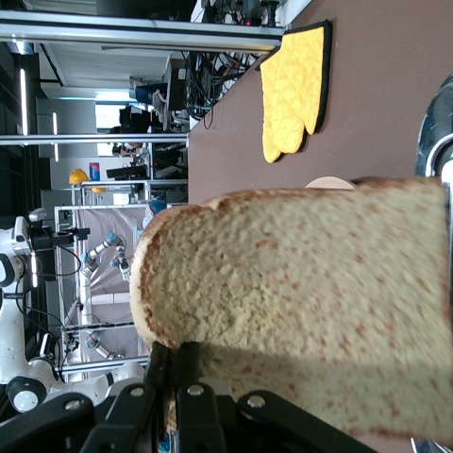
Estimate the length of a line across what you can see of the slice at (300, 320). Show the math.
True span ≈ 13.7 cm
Edge pixels: (138, 332), (450, 310)
Span in pixels = sqrt((450 - 138)^2 + (332 - 310)^2) = 313 px
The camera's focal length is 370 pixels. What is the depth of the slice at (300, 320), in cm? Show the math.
Depth = focal length * true span / span in pixels = 370 * 13.7 / 313 = 16.2 cm
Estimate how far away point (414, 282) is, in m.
0.158
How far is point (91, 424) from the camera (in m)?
0.108
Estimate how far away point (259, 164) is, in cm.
92.8
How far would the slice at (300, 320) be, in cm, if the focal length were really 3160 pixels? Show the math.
Depth = focal length * true span / span in pixels = 3160 * 13.7 / 313 = 138.3 cm
